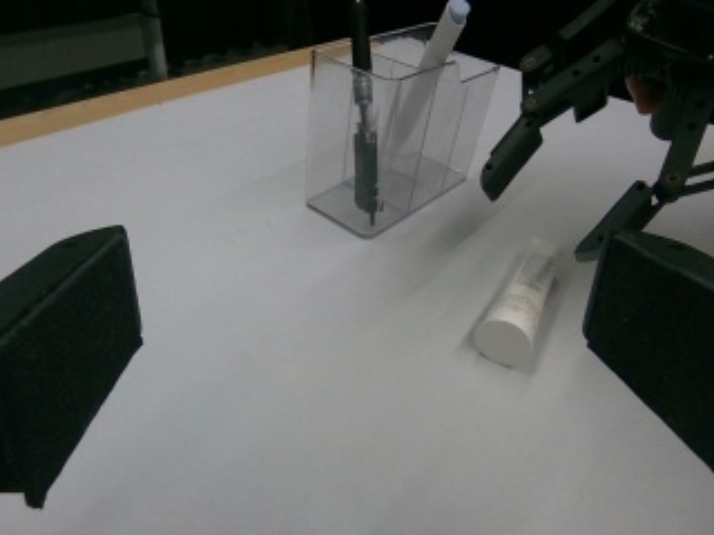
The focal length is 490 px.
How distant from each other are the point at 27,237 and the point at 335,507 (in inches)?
9.54

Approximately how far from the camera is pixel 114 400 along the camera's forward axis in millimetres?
202

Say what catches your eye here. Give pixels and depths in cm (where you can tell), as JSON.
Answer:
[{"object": "dark pen", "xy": [362, 110], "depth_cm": 26.5}, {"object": "clear plastic holder", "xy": [400, 128]}]

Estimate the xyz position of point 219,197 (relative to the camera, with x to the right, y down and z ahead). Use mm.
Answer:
(-96, -49, 334)

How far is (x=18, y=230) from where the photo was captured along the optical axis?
0.932ft

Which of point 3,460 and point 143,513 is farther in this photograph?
point 143,513

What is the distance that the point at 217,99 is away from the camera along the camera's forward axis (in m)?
0.463

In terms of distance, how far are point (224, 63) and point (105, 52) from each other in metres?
0.899

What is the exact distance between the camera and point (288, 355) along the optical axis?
23.2cm

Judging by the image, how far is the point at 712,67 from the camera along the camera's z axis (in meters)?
0.207

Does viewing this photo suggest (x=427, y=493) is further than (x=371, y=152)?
No

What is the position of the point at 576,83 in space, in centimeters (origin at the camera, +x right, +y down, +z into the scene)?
(10.2, -8.6, 23.2)

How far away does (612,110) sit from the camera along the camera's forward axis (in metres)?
0.531

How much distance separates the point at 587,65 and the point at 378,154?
0.109 m

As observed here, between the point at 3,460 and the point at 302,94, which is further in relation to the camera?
the point at 302,94

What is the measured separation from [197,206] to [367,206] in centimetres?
11.7

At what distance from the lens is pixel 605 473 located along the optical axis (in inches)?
7.96

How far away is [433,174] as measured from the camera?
332 millimetres
